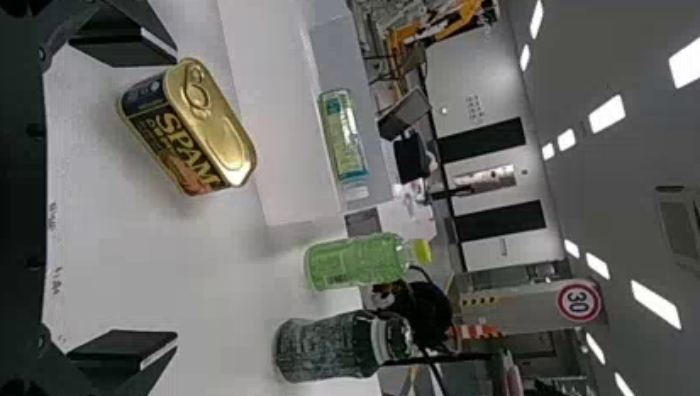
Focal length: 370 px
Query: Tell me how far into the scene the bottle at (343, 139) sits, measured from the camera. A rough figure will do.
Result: ~59 cm
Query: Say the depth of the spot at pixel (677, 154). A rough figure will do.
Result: ~323 cm
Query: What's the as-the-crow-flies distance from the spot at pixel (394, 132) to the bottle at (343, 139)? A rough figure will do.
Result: ~107 cm
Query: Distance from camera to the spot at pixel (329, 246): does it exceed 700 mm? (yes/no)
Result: no
